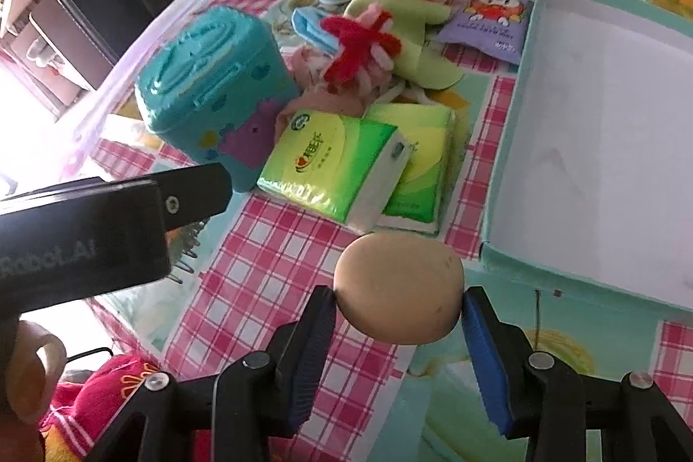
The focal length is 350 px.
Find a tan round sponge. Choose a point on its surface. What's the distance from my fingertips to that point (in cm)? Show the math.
Where the fingertips would meet: pixel (397, 298), depth: about 12.9 cm
Tan round sponge: pixel (399, 285), depth: about 10.8 cm
Forward = object depth - fingertip depth = 10.8 - 12.9 = -2.1 cm
Right of the fingertips: about 0.0 cm
Down from the fingertips: about -1.1 cm
Distance = sqrt(forward^2 + right^2 + down^2) = sqrt((-2.1)^2 + 0.0^2 + (-1.1)^2) = 2.4 cm
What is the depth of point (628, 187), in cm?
15.2
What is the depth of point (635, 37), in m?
0.199
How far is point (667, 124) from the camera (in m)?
0.163
